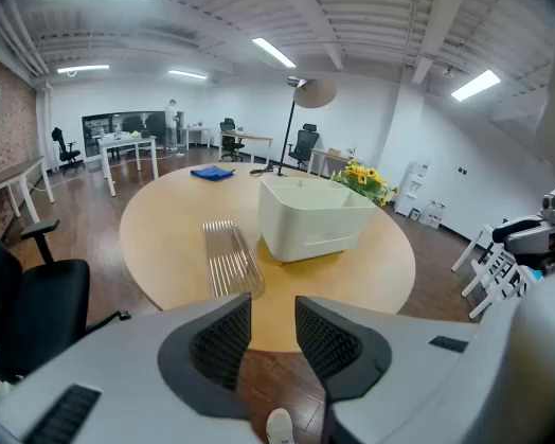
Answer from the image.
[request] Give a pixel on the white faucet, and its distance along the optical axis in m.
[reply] I don't see the white faucet anywhere in the frame.
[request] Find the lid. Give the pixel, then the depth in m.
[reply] (229, 258), 0.28 m
